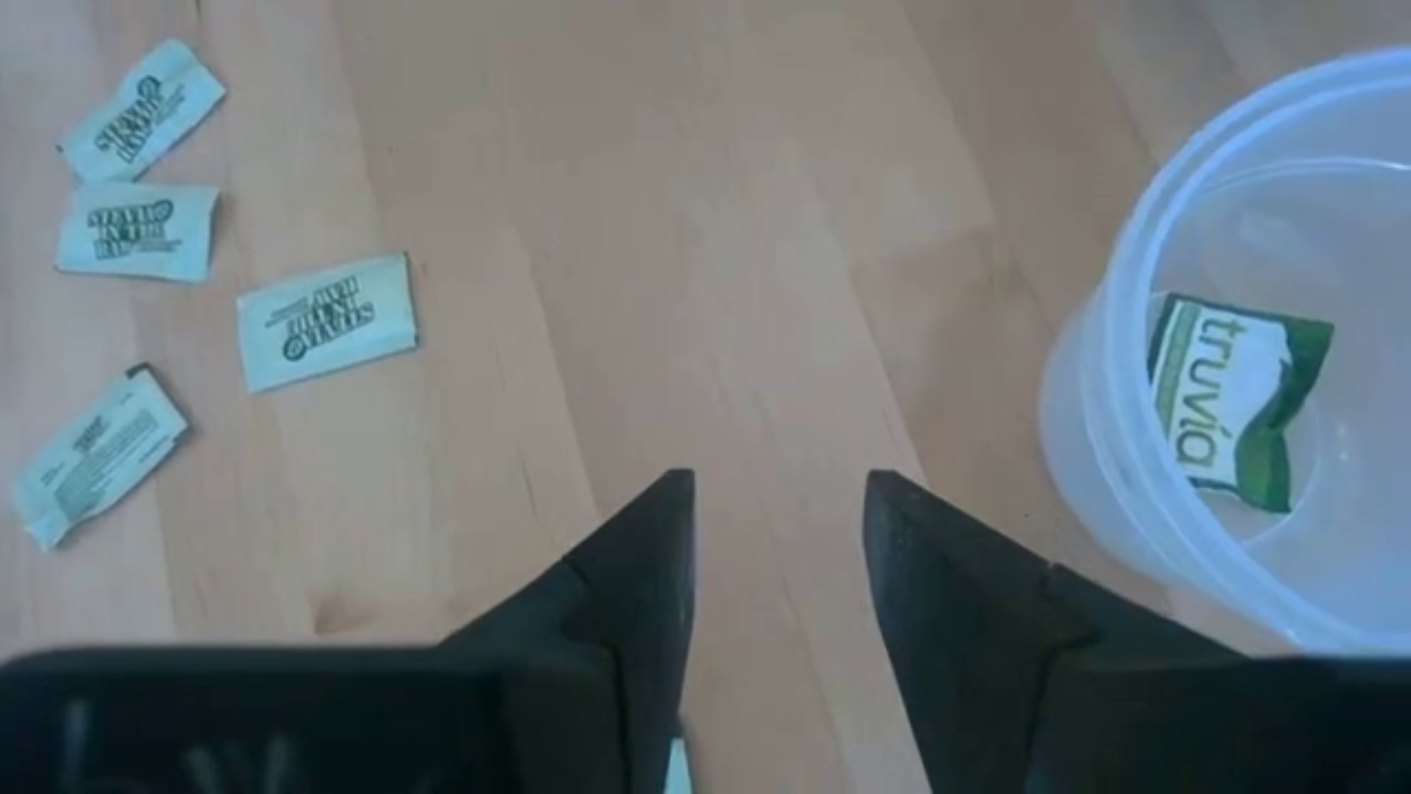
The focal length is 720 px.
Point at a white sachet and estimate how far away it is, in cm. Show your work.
Pixel: (135, 232)
Endpoints: (132, 275), (140, 187)
Span in the image = sqrt((140 - 132)^2 + (275 - 187)^2) = 88 px
Physical span: about 3.3 cm
Depth = focal length * physical span / span in the image = 720 * 3.3 / 88 = 27.0 cm
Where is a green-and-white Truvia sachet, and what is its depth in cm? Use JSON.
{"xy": [1237, 356], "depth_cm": 18.8}
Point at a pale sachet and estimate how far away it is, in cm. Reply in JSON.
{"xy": [325, 320], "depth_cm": 23.6}
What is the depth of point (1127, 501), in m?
0.132
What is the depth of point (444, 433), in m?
0.224
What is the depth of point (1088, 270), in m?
0.206
